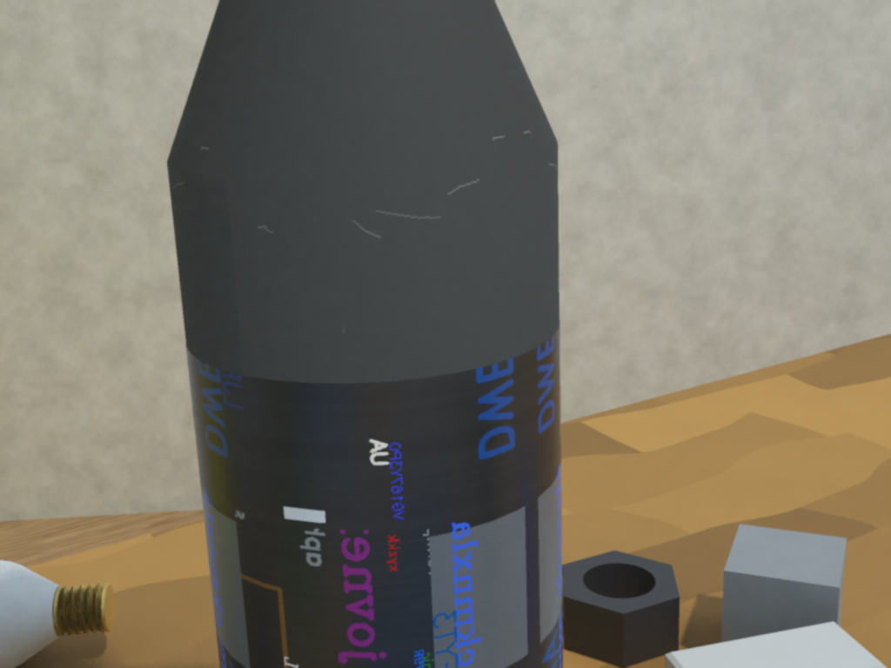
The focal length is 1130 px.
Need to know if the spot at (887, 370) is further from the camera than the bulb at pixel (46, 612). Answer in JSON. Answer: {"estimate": true}
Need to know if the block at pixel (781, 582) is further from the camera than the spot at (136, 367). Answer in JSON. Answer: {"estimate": false}
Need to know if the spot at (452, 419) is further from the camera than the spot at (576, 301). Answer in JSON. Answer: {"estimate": false}
